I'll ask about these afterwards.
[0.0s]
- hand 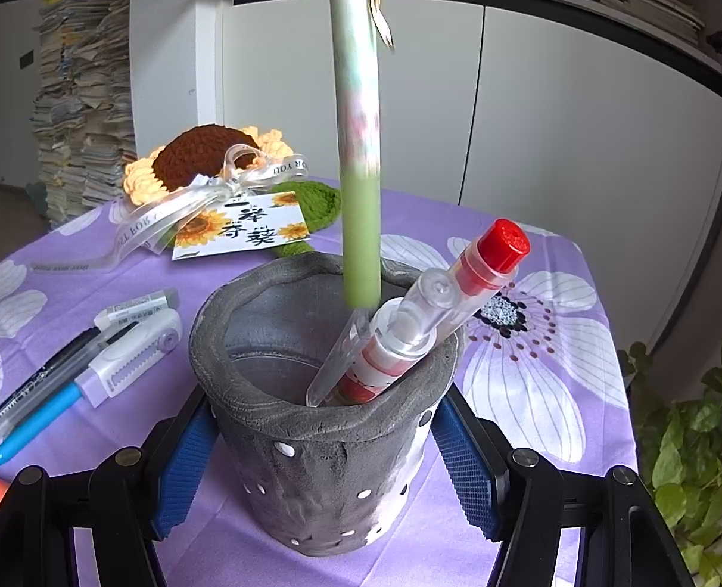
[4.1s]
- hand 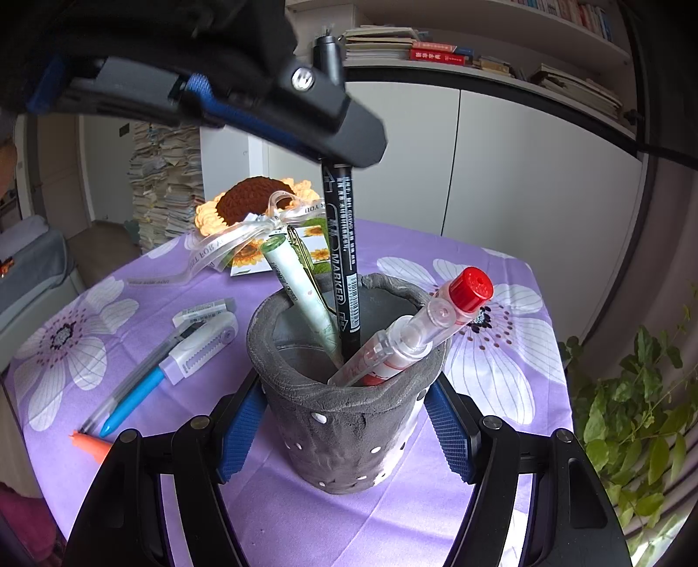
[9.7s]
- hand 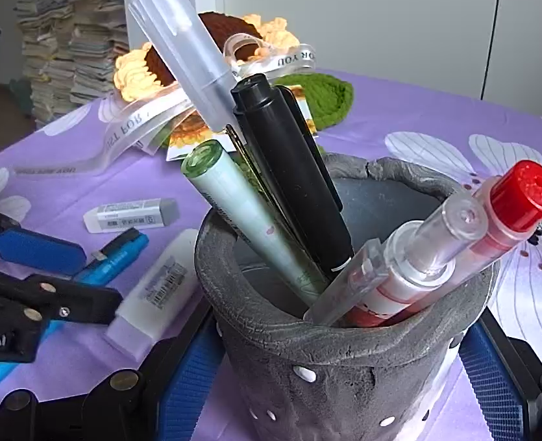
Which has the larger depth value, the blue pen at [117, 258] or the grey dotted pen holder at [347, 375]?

the blue pen

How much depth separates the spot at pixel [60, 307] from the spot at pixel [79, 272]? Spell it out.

six centimetres

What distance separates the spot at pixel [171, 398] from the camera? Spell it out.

eight centimetres

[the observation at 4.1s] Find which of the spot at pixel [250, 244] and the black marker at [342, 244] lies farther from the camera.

the spot at pixel [250, 244]

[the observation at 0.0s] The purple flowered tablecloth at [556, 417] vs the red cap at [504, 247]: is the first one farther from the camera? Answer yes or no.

yes

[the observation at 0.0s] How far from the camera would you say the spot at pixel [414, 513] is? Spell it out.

fourteen centimetres

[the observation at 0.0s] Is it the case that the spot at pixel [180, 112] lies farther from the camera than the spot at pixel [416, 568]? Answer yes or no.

yes

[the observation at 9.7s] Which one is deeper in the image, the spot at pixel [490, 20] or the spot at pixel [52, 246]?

the spot at pixel [490, 20]

